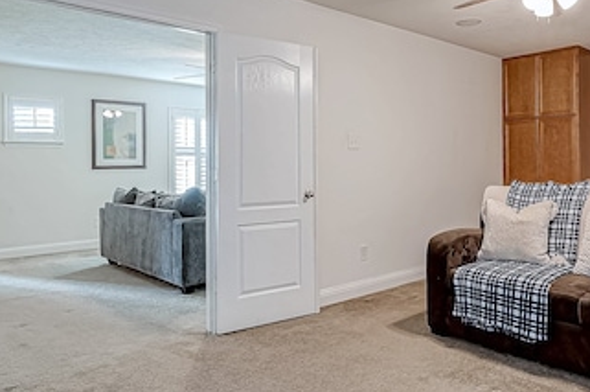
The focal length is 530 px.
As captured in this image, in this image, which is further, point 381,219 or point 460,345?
point 381,219

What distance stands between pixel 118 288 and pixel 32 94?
11.4 feet

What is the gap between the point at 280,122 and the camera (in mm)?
3801

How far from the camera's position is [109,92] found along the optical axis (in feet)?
25.8

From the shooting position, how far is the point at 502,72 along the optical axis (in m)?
5.69

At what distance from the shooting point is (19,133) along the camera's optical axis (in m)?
7.26

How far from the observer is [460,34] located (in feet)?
15.5

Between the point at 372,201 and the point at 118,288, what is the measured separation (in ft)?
8.06

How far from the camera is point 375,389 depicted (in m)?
2.66

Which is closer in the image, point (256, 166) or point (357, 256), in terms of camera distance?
point (256, 166)

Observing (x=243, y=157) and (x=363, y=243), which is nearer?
(x=243, y=157)

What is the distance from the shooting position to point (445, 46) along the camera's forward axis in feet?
16.6

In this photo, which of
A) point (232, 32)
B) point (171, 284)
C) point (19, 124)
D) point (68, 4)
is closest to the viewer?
point (68, 4)

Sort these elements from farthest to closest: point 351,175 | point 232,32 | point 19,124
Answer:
point 19,124 > point 351,175 > point 232,32

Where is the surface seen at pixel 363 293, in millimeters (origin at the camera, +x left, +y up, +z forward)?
(-593, -805, 4451)

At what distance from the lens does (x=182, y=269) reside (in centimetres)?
489

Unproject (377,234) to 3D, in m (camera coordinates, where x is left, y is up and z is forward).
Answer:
(-0.74, -0.33, 4.58)

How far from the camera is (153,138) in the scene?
8.31 meters

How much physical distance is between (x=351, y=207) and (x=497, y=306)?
1.71m

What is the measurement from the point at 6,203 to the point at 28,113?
1.16 meters

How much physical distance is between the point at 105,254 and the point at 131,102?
2.67 metres

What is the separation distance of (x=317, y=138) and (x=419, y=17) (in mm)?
1374

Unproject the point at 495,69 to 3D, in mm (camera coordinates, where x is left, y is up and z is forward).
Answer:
(-2268, 1434, 5615)
